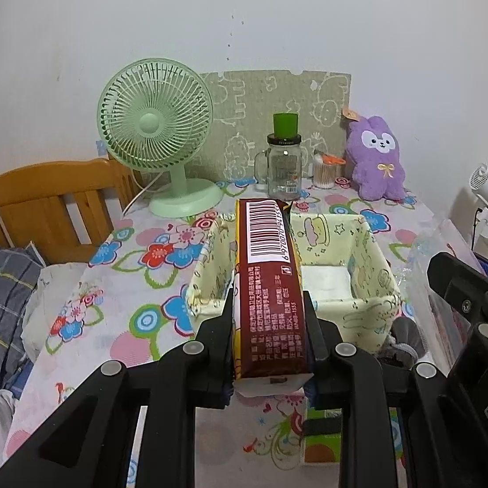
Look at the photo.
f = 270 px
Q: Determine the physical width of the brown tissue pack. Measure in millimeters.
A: About 20 millimeters, judging by the image.
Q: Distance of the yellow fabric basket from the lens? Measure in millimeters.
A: It's roughly 220 millimeters from the lens.
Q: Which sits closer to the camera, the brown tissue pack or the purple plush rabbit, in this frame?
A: the brown tissue pack
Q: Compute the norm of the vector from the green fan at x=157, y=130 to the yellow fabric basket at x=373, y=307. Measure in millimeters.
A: Around 412 millimeters, point to point.
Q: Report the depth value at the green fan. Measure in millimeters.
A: Roughly 414 millimeters from the viewpoint.
